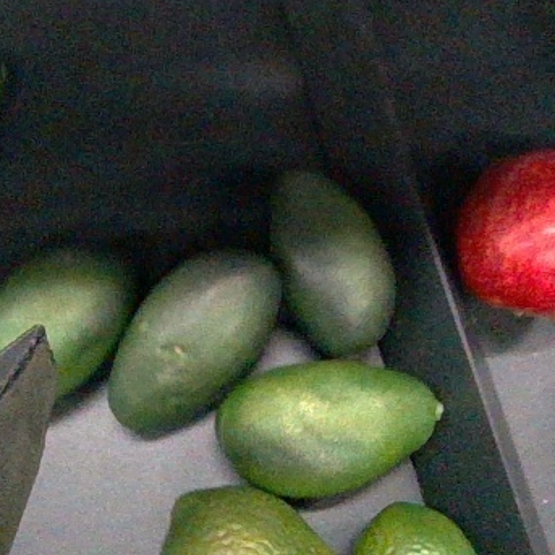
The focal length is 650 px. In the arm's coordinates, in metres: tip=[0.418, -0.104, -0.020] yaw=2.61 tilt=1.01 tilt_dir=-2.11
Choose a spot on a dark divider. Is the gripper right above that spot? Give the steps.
Dark divider: at (382, 206)
Going straight down, the gripper lands at: (262, 467)
Error right in the picture ≈ 0.061 m
Error up in the picture ≈ 0.124 m
Picture right, in the arm's axes = (cos(yaw), sin(yaw)) = (cos(2.61), sin(2.61)) = (-0.862, 0.507)
Picture up, in the arm's axes = (-sin(yaw), cos(yaw)) = (-0.507, -0.862)
Move = error right × picture right + error up × picture up = 0.061 × (-0.862, 0.507) + 0.124 × (-0.507, -0.862) = (-0.115, -0.076) m
Goal = tip + move = (0.418, -0.104) + (-0.115, -0.076) = (0.303, -0.180) m
Distance to move = √((-0.115)² + (-0.076)²) = 0.138 m
Lined up (within 0.02 m)? 0.138 ≥ 0.02, so no
